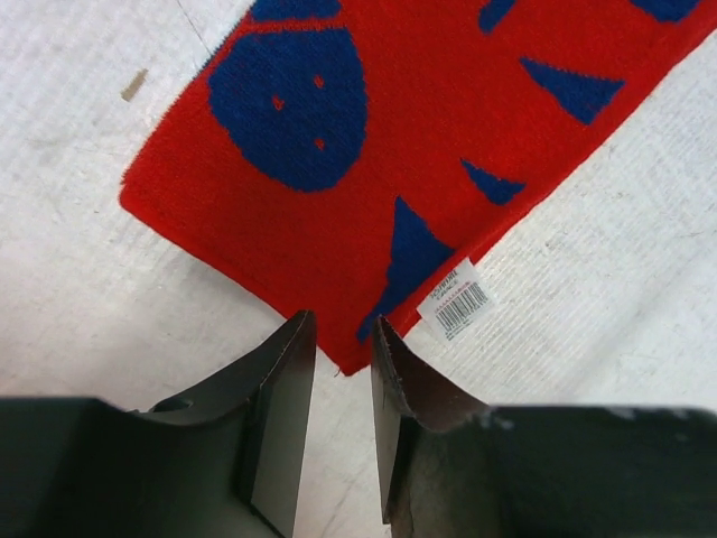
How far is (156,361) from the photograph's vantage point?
178mm

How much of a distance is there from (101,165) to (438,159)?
0.122m

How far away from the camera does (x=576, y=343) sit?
0.680 ft

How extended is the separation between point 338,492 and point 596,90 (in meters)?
0.209

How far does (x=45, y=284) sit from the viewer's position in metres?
0.162

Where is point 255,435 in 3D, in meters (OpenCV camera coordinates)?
(-0.016, 0.026, 0.071)

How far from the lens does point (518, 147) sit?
0.562ft

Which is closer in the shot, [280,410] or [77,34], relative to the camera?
[280,410]

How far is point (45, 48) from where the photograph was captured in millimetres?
140

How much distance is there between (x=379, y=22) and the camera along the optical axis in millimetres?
150

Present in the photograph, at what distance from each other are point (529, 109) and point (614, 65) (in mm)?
37

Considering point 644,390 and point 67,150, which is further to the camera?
point 644,390

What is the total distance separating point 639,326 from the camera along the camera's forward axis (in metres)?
0.210

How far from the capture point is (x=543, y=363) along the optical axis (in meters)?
0.208

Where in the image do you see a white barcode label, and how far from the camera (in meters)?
(457, 303), 0.191 meters

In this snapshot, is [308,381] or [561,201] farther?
[561,201]

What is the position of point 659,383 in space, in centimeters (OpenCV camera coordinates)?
(15.6, 5.6, 22.3)

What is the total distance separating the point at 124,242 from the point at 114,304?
0.025 meters
